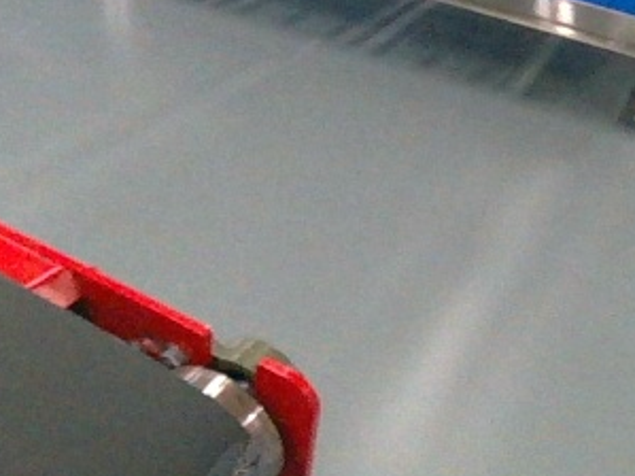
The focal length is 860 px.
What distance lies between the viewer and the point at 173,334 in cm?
49.6

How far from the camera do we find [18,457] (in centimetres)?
40.0

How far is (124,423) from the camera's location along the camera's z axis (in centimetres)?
42.5

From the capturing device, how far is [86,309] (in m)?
0.520

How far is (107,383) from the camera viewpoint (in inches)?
17.44

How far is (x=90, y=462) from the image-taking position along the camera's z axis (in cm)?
40.4

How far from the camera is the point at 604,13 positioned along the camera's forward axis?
2391 mm
